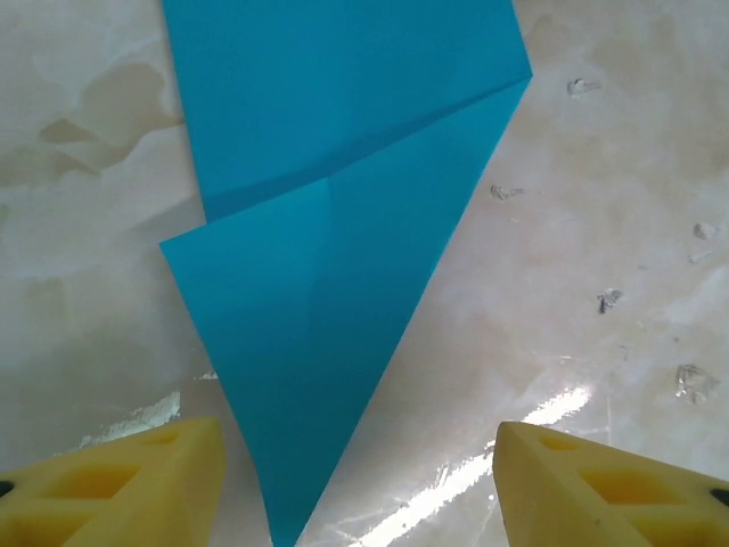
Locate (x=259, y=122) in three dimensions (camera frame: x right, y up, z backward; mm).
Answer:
(-31, 50, -144)

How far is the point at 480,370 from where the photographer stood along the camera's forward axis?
0.481ft

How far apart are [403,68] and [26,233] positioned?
0.129 m

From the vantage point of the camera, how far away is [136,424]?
0.418 feet

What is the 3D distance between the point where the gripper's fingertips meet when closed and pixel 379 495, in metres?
0.054

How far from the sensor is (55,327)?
12.7cm

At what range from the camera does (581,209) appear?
160 mm

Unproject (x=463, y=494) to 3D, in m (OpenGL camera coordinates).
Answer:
(0.033, -0.068, -0.141)

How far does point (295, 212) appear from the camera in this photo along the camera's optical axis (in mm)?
138

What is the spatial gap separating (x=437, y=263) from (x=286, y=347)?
56 mm

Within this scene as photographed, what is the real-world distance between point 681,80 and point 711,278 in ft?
0.258

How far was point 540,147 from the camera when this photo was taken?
6.32 inches

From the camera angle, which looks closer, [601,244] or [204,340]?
[204,340]

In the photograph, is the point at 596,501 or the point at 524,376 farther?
the point at 524,376

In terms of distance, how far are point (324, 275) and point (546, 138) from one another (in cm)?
9.6

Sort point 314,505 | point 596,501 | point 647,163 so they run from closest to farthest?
point 596,501
point 314,505
point 647,163

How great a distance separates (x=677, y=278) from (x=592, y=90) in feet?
0.251

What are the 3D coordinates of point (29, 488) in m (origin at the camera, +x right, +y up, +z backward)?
(-0.046, -0.030, -0.063)

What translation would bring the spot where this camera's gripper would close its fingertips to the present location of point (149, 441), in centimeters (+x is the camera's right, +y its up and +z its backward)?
(-3.7, 0.6, 1.6)

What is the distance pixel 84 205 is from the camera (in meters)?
0.132

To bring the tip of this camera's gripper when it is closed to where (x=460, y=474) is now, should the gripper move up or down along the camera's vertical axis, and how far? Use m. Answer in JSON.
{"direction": "down", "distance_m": 0.028}

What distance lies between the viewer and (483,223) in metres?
0.153

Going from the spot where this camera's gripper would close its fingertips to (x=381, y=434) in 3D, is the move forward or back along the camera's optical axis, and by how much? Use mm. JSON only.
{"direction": "forward", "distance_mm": 45}

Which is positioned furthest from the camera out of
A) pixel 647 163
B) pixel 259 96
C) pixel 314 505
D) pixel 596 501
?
pixel 647 163

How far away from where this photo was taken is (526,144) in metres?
0.160

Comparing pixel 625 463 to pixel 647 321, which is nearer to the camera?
pixel 625 463

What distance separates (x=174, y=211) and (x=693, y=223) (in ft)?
0.607
